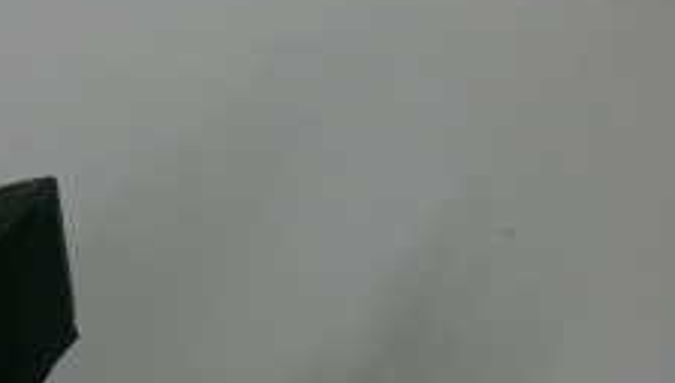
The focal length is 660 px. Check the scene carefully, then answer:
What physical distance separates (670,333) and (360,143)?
0.11 meters

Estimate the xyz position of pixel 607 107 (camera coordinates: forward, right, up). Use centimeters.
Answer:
(22.3, 9.3, 2.9)

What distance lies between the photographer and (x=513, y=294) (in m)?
0.19

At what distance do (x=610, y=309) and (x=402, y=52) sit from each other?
0.372ft

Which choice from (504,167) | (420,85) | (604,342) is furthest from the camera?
(420,85)

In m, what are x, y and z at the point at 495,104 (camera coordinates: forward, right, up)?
(0.225, 0.055, 0.030)

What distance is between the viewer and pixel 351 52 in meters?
0.24

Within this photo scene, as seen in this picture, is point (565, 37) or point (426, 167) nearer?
point (426, 167)

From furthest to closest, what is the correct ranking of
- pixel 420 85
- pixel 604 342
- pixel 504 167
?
1. pixel 420 85
2. pixel 504 167
3. pixel 604 342

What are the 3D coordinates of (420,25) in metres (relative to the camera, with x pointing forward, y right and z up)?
(0.248, 0.032, 0.064)

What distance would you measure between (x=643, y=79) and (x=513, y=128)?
0.05 metres

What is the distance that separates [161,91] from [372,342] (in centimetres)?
11.7

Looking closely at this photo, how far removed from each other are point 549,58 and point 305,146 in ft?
0.32

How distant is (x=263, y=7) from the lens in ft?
0.84

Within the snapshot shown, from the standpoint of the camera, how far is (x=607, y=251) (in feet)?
0.63

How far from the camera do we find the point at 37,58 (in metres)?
0.24

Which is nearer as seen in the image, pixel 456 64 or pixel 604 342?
pixel 604 342

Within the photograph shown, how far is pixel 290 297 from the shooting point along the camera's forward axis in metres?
0.19

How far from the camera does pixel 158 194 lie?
0.683ft

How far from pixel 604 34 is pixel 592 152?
5.8cm

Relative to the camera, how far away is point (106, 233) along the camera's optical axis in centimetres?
20.1

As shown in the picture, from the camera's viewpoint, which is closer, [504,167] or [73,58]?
[504,167]

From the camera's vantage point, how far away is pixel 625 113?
22.2 cm
